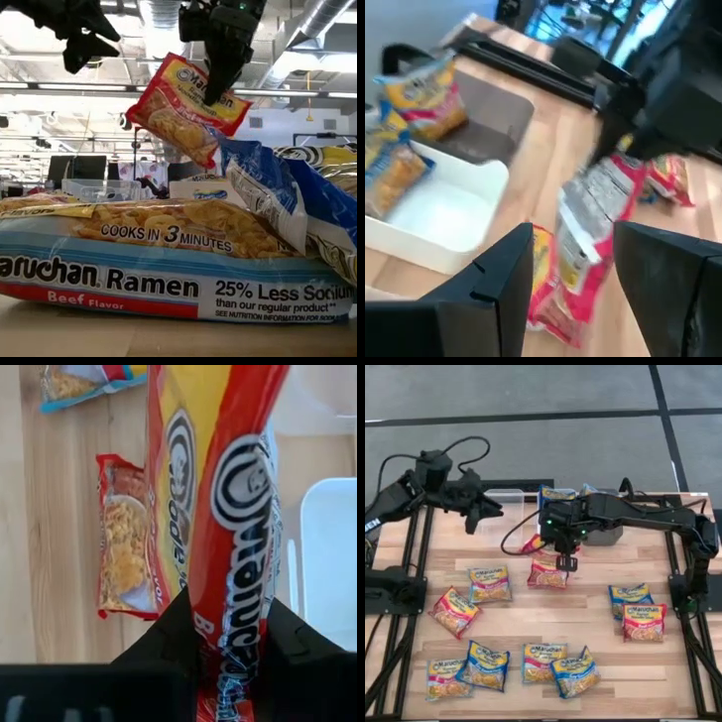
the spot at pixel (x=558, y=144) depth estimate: 60.5 cm
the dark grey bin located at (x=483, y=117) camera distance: 57.1 cm
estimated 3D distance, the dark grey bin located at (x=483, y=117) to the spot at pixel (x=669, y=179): 34.7 cm
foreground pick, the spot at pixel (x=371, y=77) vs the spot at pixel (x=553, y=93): the spot at pixel (x=553, y=93)
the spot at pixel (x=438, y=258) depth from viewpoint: 34.5 cm
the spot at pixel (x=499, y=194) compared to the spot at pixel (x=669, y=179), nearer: the spot at pixel (x=499, y=194)
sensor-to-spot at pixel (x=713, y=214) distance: 63.5 cm
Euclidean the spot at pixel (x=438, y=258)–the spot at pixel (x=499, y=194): 9.9 cm
